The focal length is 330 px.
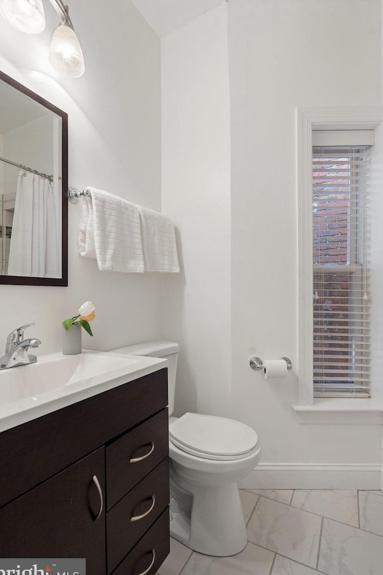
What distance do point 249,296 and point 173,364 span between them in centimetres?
56

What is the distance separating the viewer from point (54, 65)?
3.98 feet

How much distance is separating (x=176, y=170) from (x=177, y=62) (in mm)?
660

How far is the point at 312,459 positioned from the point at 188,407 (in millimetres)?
739

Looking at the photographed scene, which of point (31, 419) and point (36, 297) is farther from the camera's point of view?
point (36, 297)

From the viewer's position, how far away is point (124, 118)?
172cm

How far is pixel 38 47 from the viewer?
1.21m

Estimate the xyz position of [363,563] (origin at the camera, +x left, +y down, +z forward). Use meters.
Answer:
(-0.67, 1.08, 1.29)

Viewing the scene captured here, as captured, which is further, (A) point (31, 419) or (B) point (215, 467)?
(B) point (215, 467)

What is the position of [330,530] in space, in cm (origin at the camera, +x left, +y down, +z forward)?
(-62, 109, 148)

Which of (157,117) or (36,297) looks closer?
(36,297)

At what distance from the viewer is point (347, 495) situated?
5.71 ft

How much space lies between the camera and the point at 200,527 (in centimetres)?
138

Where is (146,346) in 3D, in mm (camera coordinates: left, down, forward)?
(236, 307, 1719)

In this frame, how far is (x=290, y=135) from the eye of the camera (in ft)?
5.97

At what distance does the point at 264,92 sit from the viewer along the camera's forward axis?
182 cm

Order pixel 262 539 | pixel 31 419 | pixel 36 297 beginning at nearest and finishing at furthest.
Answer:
pixel 31 419
pixel 36 297
pixel 262 539

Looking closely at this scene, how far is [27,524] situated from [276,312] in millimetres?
1461

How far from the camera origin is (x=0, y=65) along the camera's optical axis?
1080 millimetres

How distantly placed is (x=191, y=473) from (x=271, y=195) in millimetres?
1432

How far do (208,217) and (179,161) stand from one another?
1.36ft

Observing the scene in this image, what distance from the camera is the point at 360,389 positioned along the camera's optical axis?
76.2 inches

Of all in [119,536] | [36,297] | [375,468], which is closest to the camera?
[119,536]
